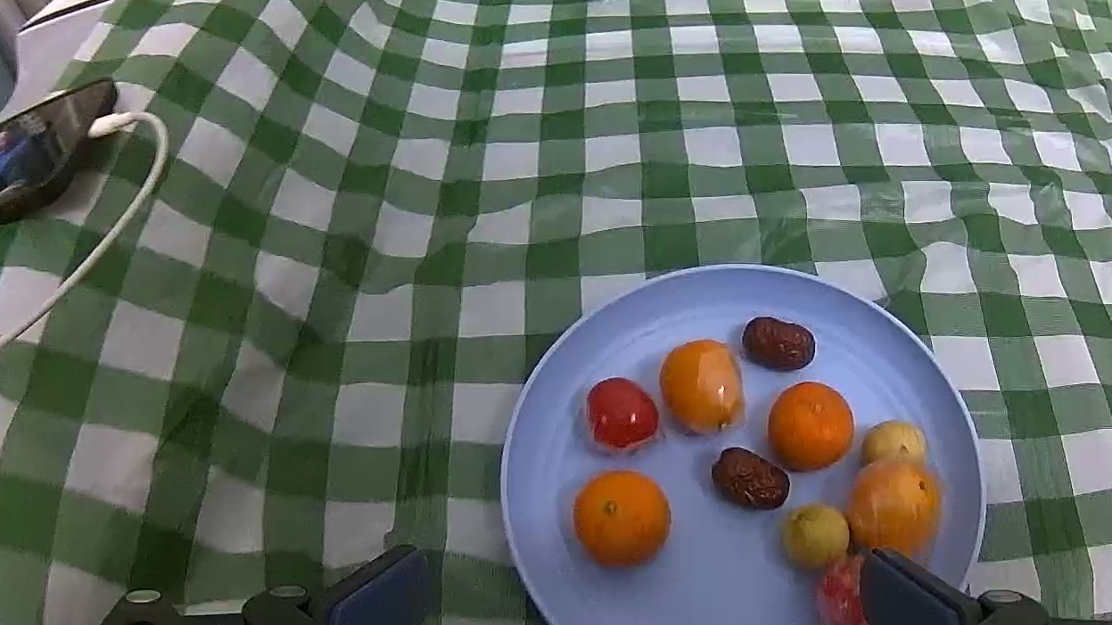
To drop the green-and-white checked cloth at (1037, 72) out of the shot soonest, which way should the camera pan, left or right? left
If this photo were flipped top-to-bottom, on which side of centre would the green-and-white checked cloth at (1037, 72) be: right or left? right
